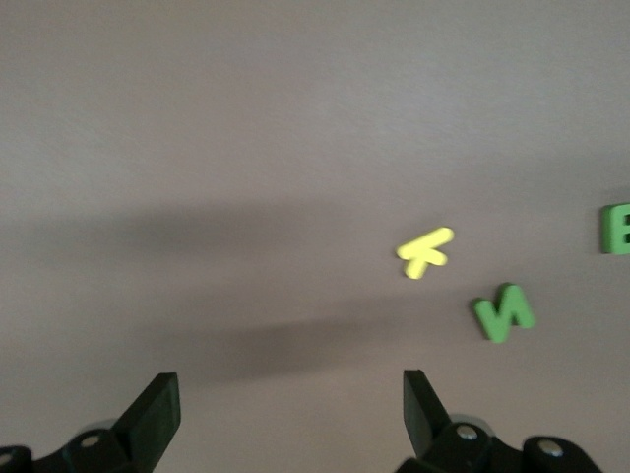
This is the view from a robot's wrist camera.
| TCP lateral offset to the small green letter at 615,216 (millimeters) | right 195 |
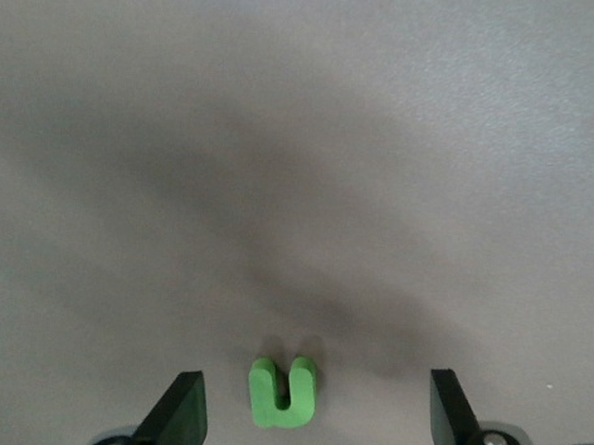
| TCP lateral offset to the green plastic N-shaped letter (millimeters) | left 10 |
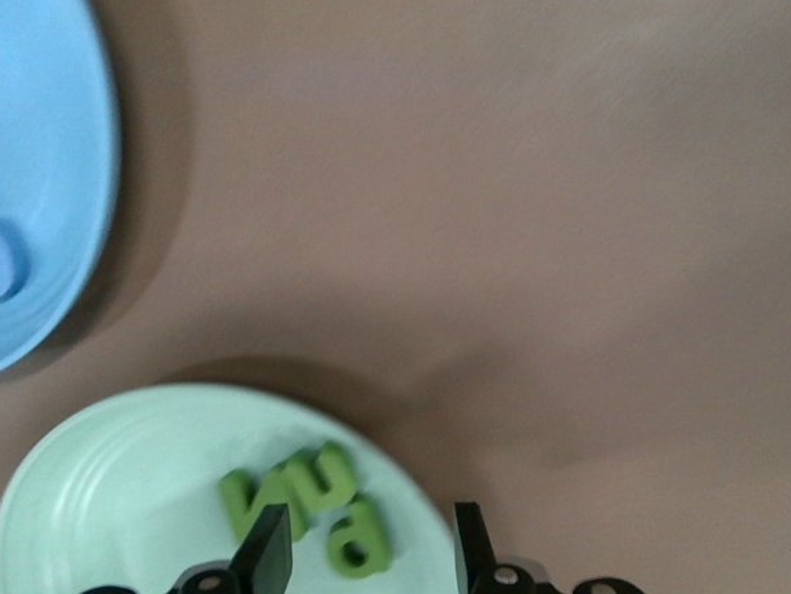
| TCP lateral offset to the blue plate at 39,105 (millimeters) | left 121 |
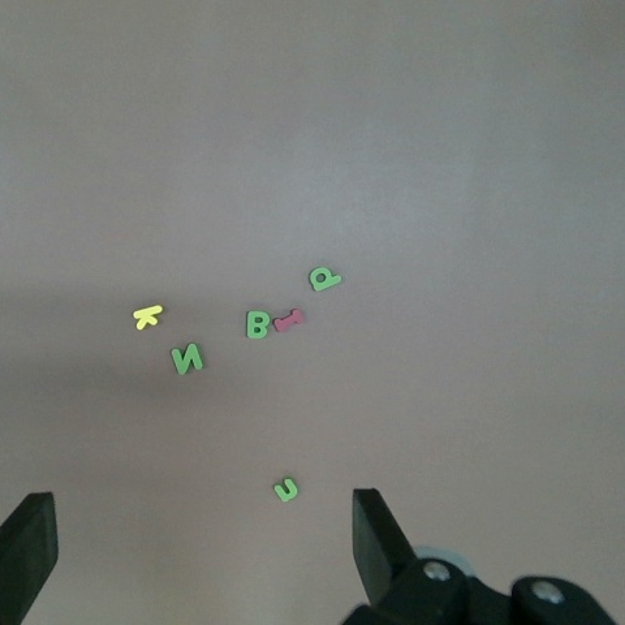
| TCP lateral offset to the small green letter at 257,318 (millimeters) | right 36 |
